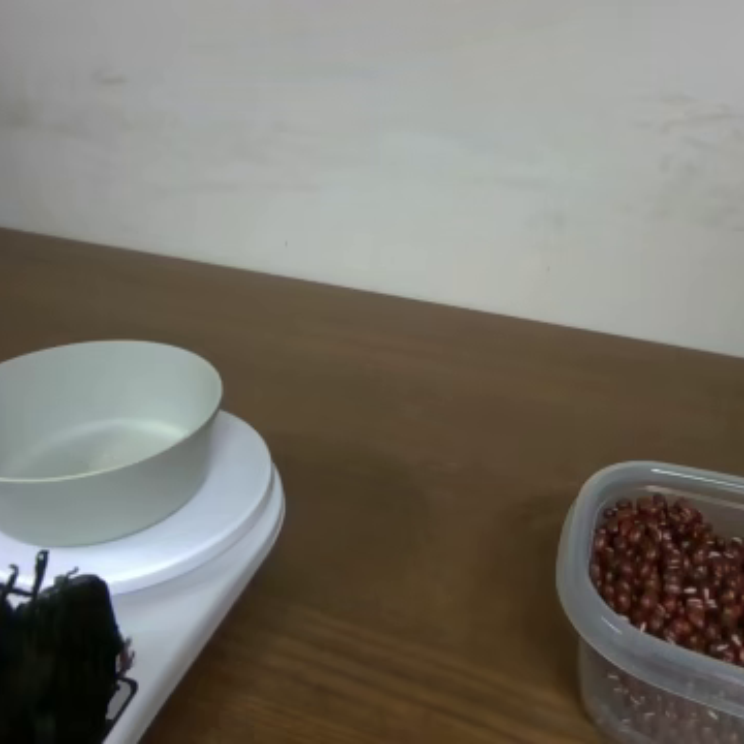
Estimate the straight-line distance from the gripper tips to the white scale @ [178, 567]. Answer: 9.1 in
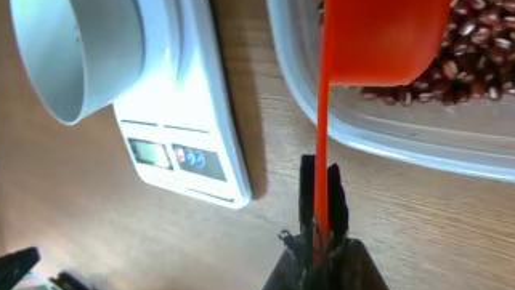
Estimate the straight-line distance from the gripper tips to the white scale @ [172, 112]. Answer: 12.3 in
